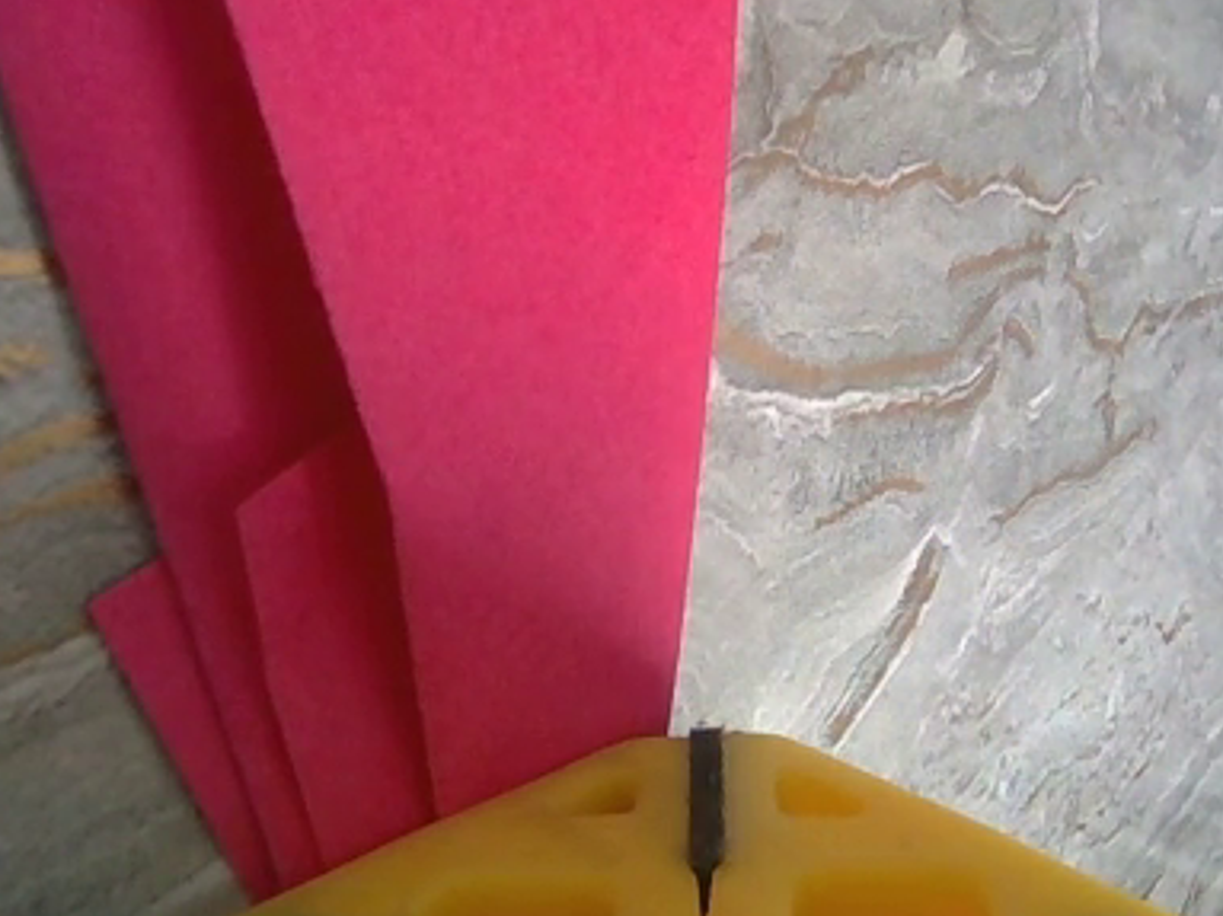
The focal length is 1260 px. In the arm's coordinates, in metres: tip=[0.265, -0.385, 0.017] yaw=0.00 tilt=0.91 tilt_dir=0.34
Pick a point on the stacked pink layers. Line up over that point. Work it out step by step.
Stacked pink layers: pixel (445, 148)
Going straight down, the gripper lands at: (642, 785)
Gap right in the image ≈ -0.022 m
Gap up in the image ≈ 0.050 m
Image right, in the arm's axes = (cos(yaw), sin(yaw)) = (cos(0.00), sin(0.00)) = (1.000, 0.000)
Image up, in the arm's axes = (-sin(yaw), cos(yaw)) = (0.000, 1.000)
Move = gap right · image right + gap up · image up = -0.022 · (1.000, 0.000) + 0.050 · (0.000, 1.000) = (-0.022, 0.050) m
Target = tip + move = (0.265, -0.385) + (-0.022, 0.050) = (0.243, -0.335) m
Length of the move = √((-0.022)² + 0.050²) = 0.055 m
Lined up before the move (within 0.02 m)? 0.055 ≥ 0.02, so no
